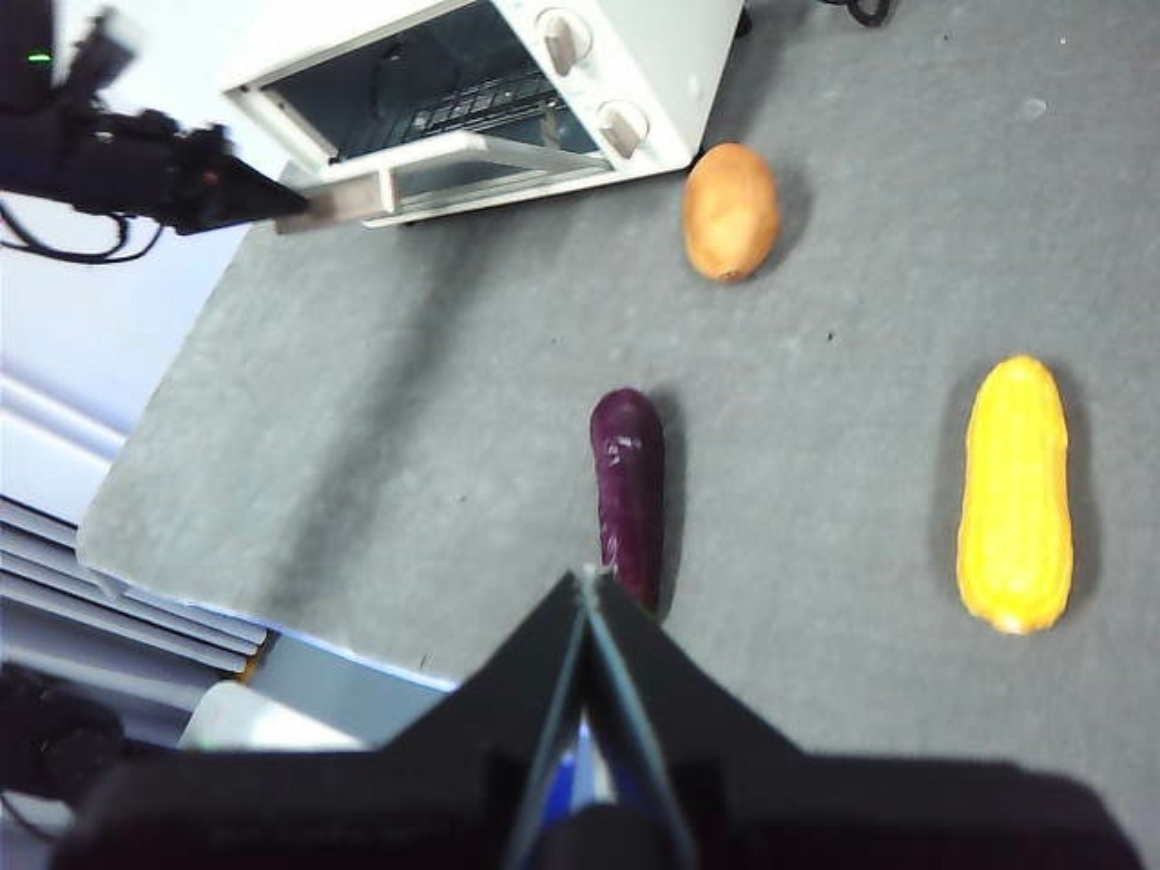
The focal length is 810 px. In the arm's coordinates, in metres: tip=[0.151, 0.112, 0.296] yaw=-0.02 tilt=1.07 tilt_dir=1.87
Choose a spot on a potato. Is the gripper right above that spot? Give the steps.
Potato: at (731, 211)
Going straight down, the gripper lands at: (929, 854)
Error right in the picture ≈ -0.028 m
Error up in the picture ≈ 0.347 m
Picture right, in the arm's axes = (cos(yaw), sin(yaw)) = (cos(-0.02), sin(-0.02)) = (1.000, -0.020)
Picture up, in the arm's axes = (-sin(yaw), cos(yaw)) = (0.020, 1.000)
Move = error right · picture right + error up · picture up = -0.028 · (1.000, -0.020) + 0.347 · (0.020, 1.000) = (-0.021, 0.348) m
Target = tip + move = (0.151, 0.112) + (-0.021, 0.348) = (0.130, 0.460) m
Distance to move = √((-0.021)² + 0.348²) = 0.349 m
Lined up (within 0.02 m)? 0.349 ≥ 0.02, so no
